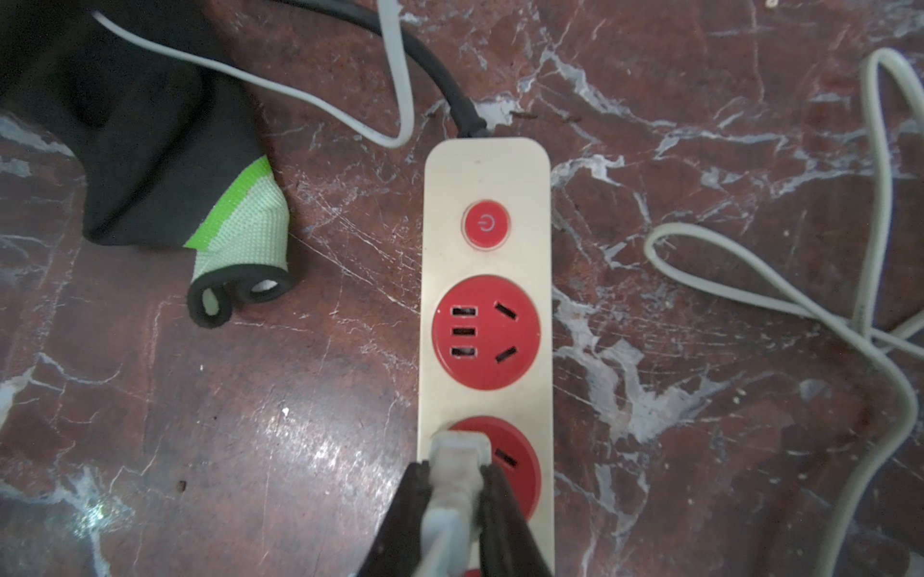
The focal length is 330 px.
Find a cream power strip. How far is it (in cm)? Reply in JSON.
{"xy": [487, 175], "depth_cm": 11.7}
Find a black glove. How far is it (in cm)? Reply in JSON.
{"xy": [150, 125], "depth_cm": 14.0}
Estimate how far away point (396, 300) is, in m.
0.15
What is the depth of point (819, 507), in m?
0.13
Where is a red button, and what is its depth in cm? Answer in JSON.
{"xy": [485, 224], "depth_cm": 11.6}
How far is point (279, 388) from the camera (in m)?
0.15
